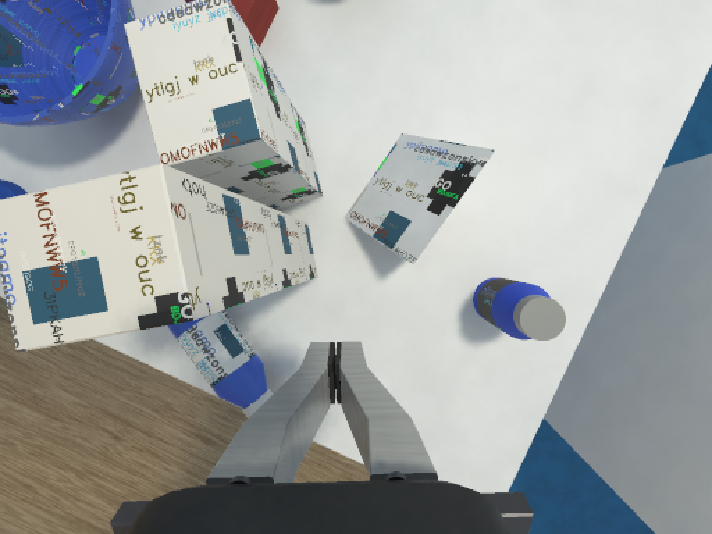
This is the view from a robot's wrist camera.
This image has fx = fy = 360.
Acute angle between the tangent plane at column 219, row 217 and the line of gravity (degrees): 0
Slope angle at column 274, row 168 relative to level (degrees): 90
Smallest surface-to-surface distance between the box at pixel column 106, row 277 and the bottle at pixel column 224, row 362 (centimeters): 2.8
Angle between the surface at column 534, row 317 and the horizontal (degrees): 0
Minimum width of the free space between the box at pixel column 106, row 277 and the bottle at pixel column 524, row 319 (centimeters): 15.2
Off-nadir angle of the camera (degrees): 5
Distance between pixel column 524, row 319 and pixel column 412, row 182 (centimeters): 13.8
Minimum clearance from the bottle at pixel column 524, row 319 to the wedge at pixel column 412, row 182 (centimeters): 6.9
